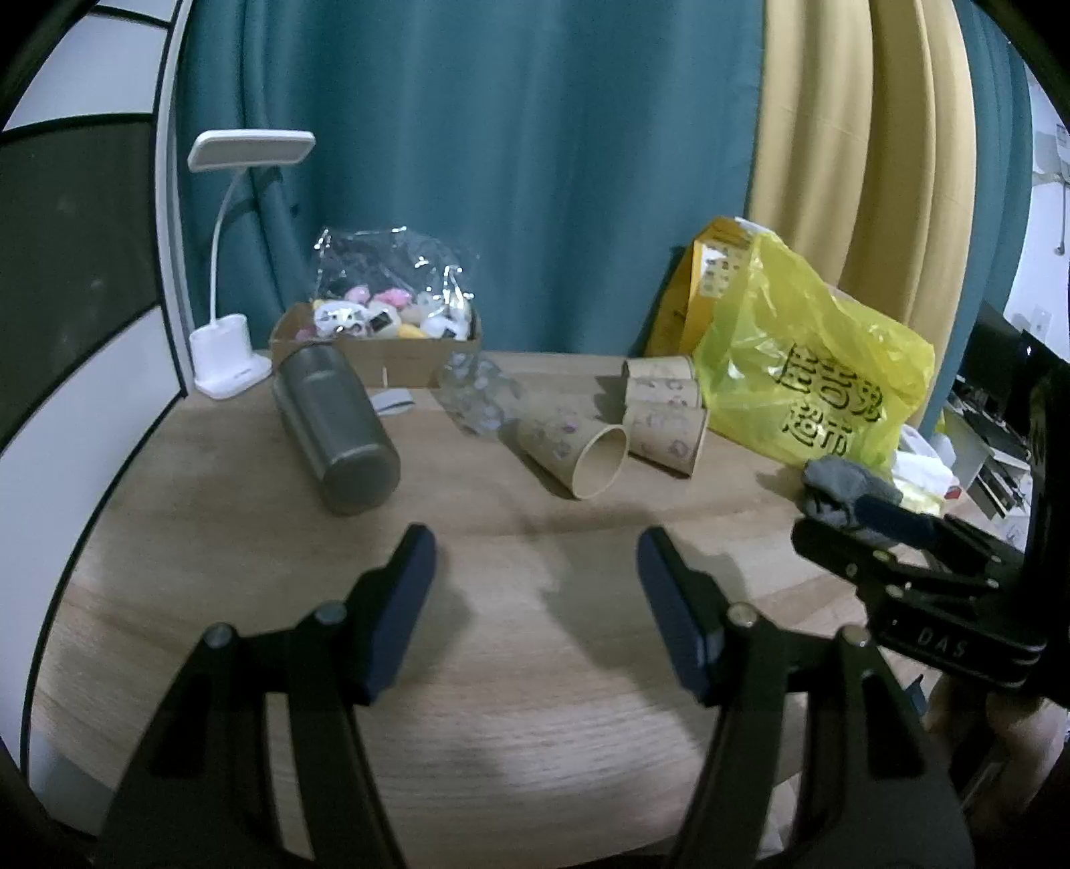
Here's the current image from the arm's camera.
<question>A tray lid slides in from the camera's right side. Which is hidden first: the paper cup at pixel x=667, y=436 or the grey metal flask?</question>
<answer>the paper cup</answer>
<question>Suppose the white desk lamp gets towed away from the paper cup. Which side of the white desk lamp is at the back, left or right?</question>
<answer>right</answer>
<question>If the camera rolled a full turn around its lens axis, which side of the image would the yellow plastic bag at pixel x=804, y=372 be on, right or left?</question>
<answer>right</answer>
